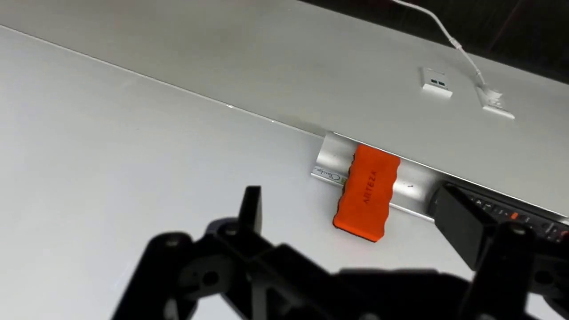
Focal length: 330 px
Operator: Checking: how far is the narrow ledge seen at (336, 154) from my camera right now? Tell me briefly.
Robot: Roughly 440 mm.
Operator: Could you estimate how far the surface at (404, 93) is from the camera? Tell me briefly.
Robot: Close to 660 mm.
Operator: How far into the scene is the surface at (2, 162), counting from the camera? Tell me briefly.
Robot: Close to 373 mm.
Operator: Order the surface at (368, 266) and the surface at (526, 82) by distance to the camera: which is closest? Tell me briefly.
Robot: The surface at (368, 266) is nearer.
